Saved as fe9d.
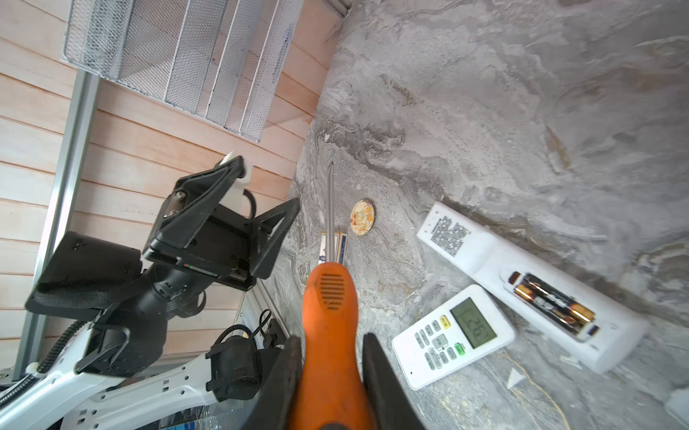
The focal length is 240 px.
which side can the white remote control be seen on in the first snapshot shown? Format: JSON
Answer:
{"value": "right"}
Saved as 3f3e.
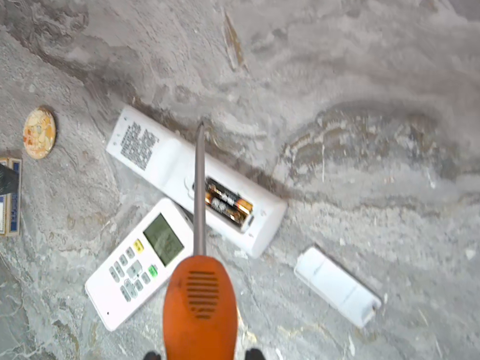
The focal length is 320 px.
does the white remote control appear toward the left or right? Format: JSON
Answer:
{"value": "left"}
